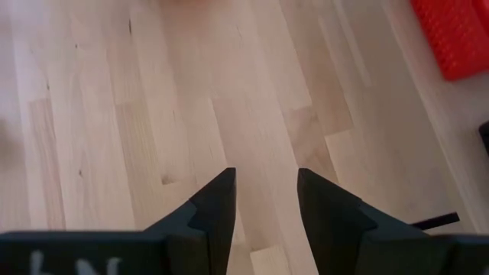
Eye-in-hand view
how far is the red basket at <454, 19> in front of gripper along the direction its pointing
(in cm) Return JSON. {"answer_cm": 10.3}
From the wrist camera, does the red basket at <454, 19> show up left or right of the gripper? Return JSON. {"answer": "right"}
